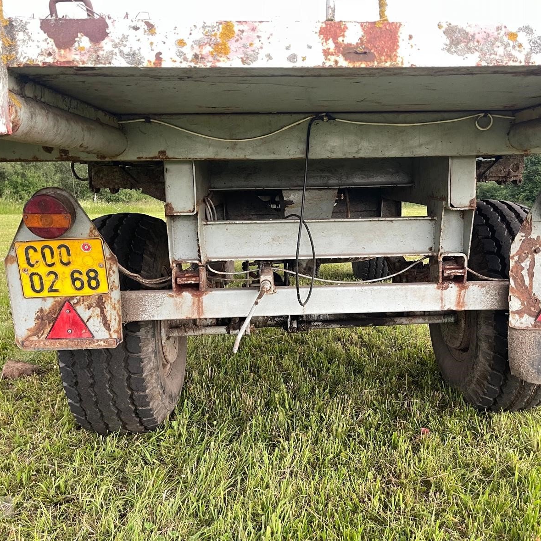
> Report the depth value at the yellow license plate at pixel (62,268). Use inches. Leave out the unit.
71.4
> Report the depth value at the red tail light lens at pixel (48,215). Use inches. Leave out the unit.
69.2
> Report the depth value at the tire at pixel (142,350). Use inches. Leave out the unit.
80.3
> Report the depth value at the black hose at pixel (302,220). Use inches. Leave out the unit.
78.6
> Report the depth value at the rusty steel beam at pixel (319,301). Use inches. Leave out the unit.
76.1
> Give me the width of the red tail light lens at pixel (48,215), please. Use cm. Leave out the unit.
15.3
